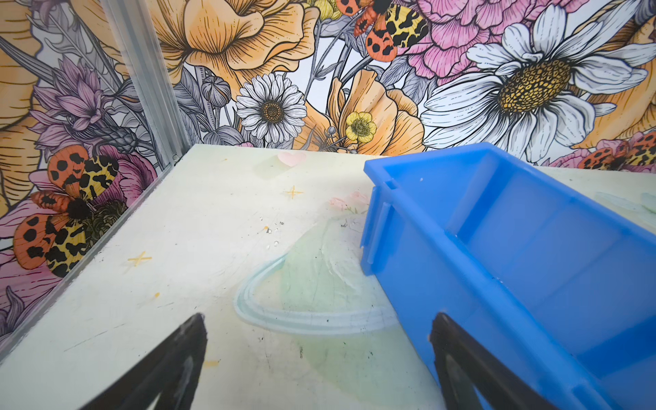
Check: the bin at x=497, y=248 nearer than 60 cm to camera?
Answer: yes
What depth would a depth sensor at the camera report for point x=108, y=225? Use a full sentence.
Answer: Seen from the camera, point x=108, y=225 lies at a depth of 33.5 cm.
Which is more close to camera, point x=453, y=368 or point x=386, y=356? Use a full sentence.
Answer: Of point x=453, y=368 and point x=386, y=356, nearest the camera position is point x=453, y=368.
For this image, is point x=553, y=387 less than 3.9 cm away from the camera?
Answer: no
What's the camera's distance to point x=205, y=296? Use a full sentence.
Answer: The depth of point x=205, y=296 is 22.5 cm.
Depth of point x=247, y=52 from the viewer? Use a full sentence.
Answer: In this image, the depth of point x=247, y=52 is roughly 37.2 cm.
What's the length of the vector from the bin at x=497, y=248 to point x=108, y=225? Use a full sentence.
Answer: Measured in 3D, the distance from the bin at x=497, y=248 to point x=108, y=225 is 50.8 cm.
